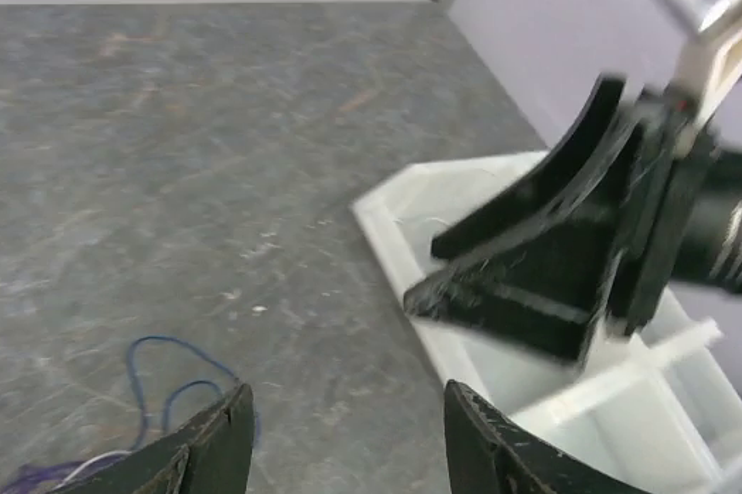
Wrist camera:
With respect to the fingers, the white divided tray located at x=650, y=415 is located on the right.
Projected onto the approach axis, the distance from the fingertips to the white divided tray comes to 180 mm.
